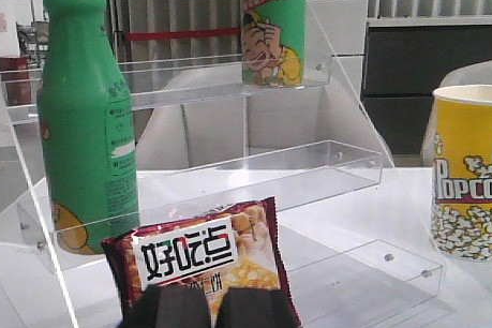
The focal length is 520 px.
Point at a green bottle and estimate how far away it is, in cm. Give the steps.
Position in the image: (87, 122)
Opposite edges: (38, 116), (132, 108)
Size in the image = √((132 - 38)² + (116 - 108)²) = 94 px
Physical size ≈ 6.4 cm
Distance from the camera = focal length · physical size / size in the image = 520 · 6.4 / 94 = 35.4 cm
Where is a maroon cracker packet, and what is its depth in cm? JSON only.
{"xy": [205, 255], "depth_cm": 37.6}
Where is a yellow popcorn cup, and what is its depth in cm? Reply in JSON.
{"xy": [477, 177], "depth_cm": 54.7}
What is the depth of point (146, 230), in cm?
35.8
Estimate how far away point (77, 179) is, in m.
0.367
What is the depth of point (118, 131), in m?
0.366
